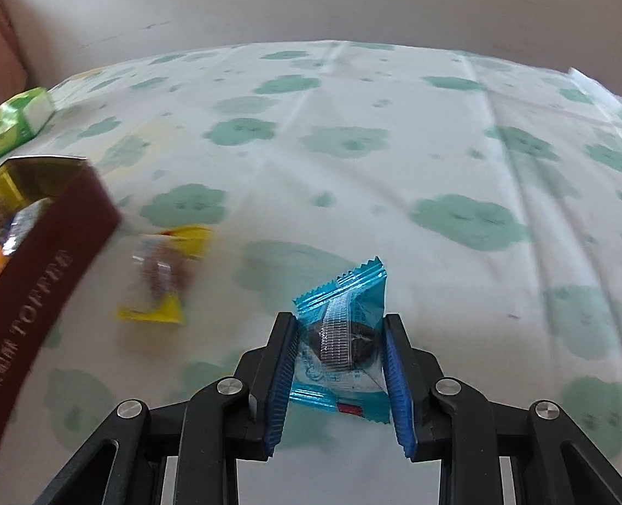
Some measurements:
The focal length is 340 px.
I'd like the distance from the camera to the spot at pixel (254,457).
Maybe 6.9 centimeters.

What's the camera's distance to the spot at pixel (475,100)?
Somewhere near 27.6 centimeters.

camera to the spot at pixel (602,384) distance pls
Approximately 10.5 centimeters.

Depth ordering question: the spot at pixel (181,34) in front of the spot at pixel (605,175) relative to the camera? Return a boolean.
False

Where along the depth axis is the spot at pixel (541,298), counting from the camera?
Approximately 14.1 centimeters.

